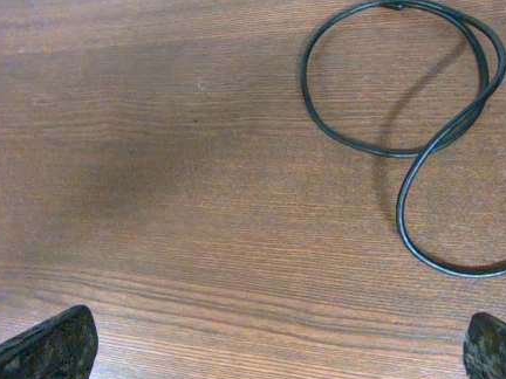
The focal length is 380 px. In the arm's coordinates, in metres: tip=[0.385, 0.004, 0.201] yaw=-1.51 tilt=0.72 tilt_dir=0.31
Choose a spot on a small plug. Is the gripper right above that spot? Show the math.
Small plug: at (397, 7)
Where the gripper would land: (342, 304)
Offset right in the image ~ 0.058 m
Offset up in the image ~ 0.257 m
Image right, in the arm's axes = (cos(yaw), sin(yaw)) = (cos(-1.51), sin(-1.51)) = (0.061, -0.998)
Image up, in the arm's axes = (-sin(yaw), cos(yaw)) = (0.998, 0.061)
Move = offset right * image right + offset up * image up = 0.058 * (0.061, -0.998) + 0.257 * (0.998, 0.061) = (0.260, -0.042) m
Goal = tip + move = (0.385, 0.004) + (0.260, -0.042) = (0.645, -0.038) m
Distance to move = sqrt(0.260**2 + (-0.042)**2) = 0.263 m
Lined up (within 0.02 m)? 0.263 >= 0.02, so no
